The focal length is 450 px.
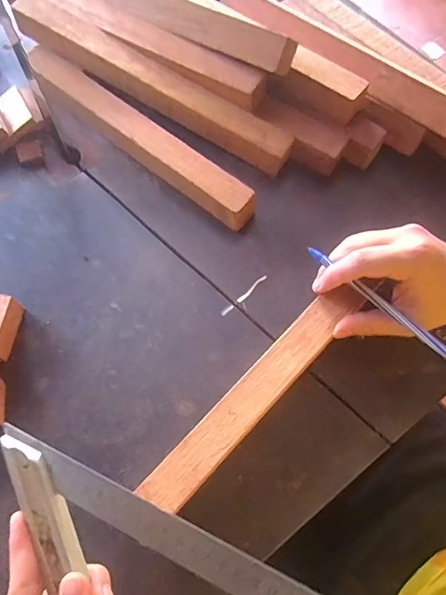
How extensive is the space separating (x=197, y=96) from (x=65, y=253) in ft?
0.681

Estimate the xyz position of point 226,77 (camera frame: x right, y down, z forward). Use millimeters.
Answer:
(3, -220, 460)

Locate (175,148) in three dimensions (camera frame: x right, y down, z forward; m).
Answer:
(-0.048, -0.149, 0.459)

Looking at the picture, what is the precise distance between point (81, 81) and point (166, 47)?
98 millimetres

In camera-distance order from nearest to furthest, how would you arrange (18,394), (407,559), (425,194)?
(18,394) < (407,559) < (425,194)

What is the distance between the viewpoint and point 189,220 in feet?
1.506

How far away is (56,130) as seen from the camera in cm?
50.6

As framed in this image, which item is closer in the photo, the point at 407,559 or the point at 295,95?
the point at 407,559

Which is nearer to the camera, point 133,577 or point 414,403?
point 133,577

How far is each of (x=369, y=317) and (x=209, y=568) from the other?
0.225 meters

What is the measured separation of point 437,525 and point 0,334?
0.450 meters

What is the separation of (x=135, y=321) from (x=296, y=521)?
8.51 inches

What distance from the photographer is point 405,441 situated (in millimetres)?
467

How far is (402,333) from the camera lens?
365 millimetres

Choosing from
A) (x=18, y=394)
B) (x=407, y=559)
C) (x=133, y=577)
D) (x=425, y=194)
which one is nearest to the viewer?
(x=133, y=577)

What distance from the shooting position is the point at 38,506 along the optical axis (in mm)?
293

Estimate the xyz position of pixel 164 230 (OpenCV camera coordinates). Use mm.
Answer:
(-58, -67, 452)

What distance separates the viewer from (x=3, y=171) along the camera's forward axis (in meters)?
0.485

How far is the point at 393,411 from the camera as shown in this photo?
382 mm

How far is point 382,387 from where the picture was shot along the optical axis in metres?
0.390

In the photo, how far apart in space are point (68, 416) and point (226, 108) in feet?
1.100

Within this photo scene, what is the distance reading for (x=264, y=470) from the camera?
360 mm
